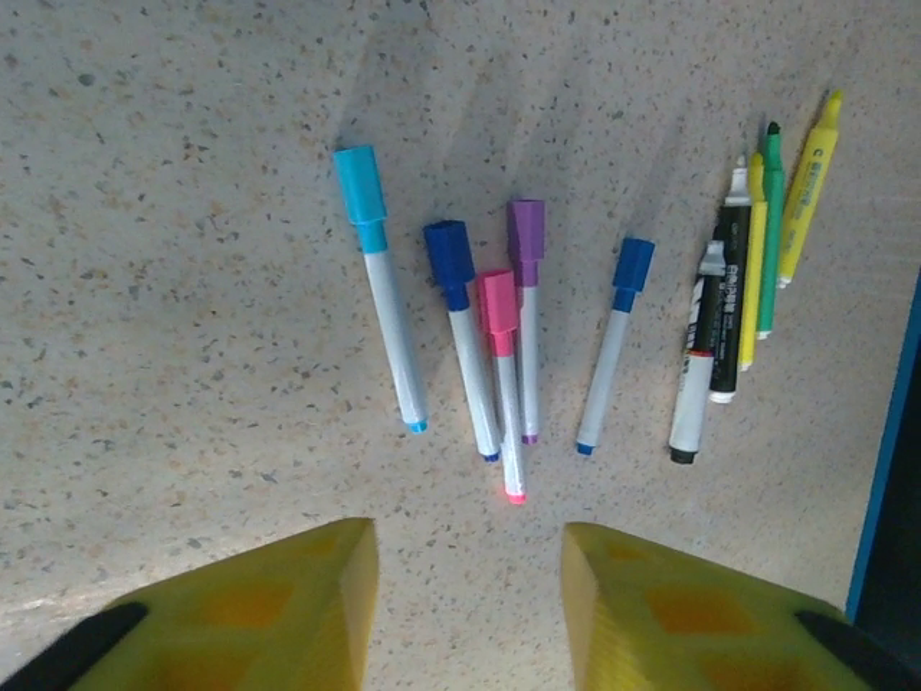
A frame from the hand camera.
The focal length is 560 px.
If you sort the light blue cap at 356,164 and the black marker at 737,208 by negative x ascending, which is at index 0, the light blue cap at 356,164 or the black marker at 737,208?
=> the black marker
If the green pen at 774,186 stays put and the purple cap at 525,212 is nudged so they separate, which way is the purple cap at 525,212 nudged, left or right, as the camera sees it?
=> left
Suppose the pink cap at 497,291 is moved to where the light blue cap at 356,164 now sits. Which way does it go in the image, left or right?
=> left
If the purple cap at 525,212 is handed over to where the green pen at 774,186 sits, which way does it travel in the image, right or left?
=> right
